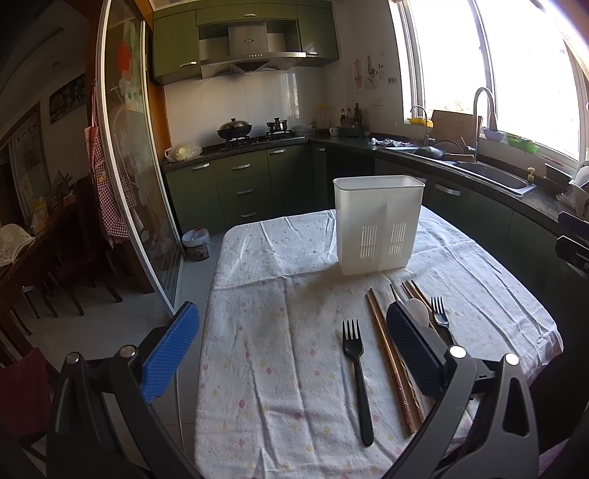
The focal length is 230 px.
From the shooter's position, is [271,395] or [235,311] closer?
[271,395]

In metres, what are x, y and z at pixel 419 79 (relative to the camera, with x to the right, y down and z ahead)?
(0.977, -1.243, 1.204)

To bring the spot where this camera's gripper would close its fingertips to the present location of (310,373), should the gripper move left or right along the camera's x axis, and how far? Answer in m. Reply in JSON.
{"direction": "right", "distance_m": 0.022}

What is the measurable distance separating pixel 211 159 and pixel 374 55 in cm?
166.7

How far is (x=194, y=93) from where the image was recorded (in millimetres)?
1756

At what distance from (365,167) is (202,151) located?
1468 millimetres

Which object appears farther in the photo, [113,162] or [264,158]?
[264,158]

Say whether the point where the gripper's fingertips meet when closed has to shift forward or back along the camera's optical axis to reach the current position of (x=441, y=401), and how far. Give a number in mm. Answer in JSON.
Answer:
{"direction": "back", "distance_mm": 88}

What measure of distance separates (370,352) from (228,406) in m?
0.18

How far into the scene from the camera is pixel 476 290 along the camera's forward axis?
297 mm

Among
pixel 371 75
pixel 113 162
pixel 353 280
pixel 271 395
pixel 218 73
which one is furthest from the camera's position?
pixel 218 73

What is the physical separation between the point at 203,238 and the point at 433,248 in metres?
1.66

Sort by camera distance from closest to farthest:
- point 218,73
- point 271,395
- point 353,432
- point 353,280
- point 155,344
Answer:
point 155,344, point 353,432, point 271,395, point 353,280, point 218,73

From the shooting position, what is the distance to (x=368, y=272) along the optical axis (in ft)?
1.26

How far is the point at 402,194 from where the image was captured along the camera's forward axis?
306 millimetres

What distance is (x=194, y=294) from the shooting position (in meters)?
1.42

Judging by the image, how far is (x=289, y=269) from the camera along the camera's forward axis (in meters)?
0.42

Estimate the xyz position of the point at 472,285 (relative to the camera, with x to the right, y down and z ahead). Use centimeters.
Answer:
(32.6, 7.9, 31.0)

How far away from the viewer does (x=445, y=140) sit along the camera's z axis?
103.7 cm

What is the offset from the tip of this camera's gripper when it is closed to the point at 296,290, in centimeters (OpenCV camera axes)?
(0.7, 4.6, 23.6)

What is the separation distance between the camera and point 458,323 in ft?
0.83

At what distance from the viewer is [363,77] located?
1.59m

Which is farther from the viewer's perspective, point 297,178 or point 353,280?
point 297,178

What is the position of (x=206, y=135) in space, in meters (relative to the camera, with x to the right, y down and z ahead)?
(-0.869, -1.071, 2.006)

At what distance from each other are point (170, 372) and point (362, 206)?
1.000 ft

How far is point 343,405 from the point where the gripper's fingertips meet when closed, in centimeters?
16.5

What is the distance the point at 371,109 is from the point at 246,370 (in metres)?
2.11
